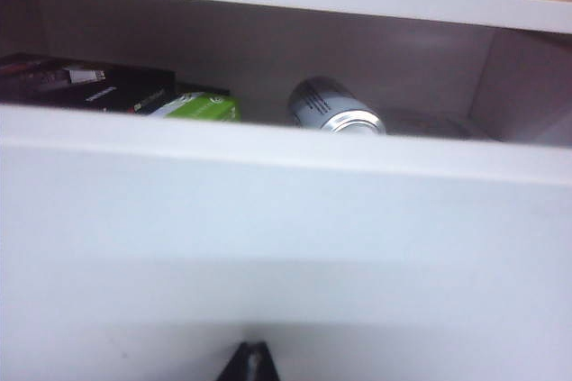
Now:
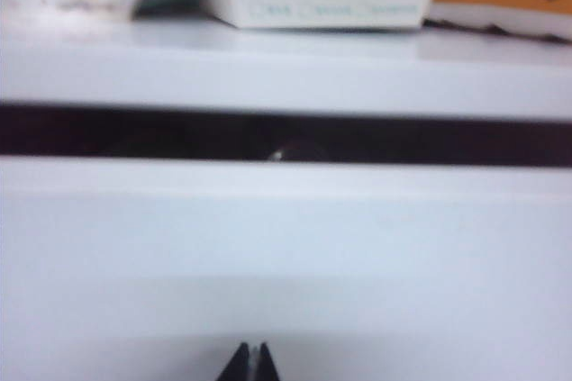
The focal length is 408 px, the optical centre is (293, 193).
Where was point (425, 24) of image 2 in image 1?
out of view
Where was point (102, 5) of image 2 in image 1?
out of view
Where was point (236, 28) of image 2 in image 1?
out of view
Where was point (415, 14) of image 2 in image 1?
out of view
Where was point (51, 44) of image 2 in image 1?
out of view
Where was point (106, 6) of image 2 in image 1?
out of view
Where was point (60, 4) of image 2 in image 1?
out of view
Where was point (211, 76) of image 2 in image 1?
out of view
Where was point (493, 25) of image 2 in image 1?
out of view
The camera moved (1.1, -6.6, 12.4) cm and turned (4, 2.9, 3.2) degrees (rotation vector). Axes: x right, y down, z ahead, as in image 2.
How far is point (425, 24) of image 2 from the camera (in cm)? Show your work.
Match in image 1: out of view, so can't triangulate
Depth ≈ 31.7 cm
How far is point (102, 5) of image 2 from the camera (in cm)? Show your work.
Match in image 1: out of view, so can't triangulate
Depth ≈ 19.5 cm
